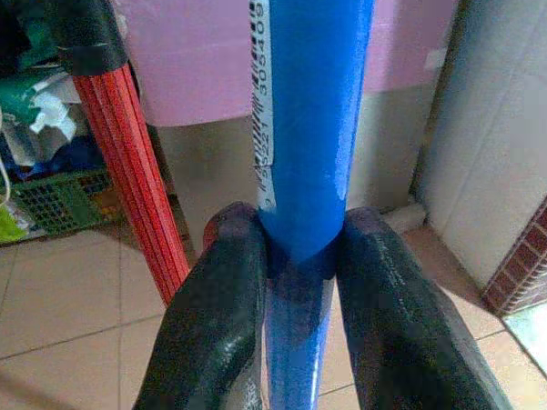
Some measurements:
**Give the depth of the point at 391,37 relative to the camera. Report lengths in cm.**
63.4 cm.

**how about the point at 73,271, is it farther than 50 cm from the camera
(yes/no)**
Yes.

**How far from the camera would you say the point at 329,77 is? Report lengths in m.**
0.063 m.

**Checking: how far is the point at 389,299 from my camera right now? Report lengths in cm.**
6.4 cm.

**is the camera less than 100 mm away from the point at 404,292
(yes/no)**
Yes.

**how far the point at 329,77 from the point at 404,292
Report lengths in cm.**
3.9 cm.

